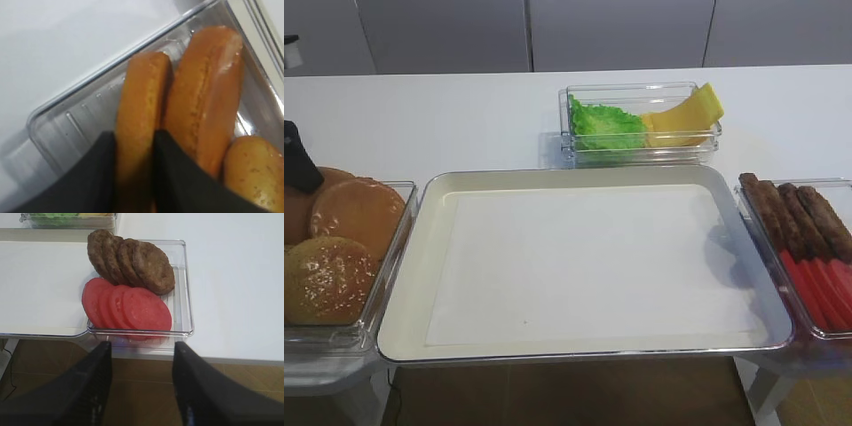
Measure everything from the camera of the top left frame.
Question: farther from camera: the spot at pixel (20, 134) or the spot at pixel (201, 97)?
Answer: The spot at pixel (20, 134).

Question: Of the spot at pixel (162, 20) and the spot at pixel (152, 144), which sits deeper in the scene?
Answer: The spot at pixel (162, 20).

Question: ok so the spot at pixel (32, 90) and the spot at pixel (211, 50), which one is further away from the camera in this shot
Answer: The spot at pixel (32, 90).

Question: I'd like the distance from the camera to the spot at pixel (230, 89).
Answer: Roughly 15.7 cm.

Question: how far is the spot at pixel (32, 90) from the spot at pixel (162, 20) in real life
Answer: Roughly 9.6 cm.

Question: Estimate the distance that separates the spot at pixel (152, 144) and the spot at pixel (201, 97).
Answer: Roughly 3.1 cm.

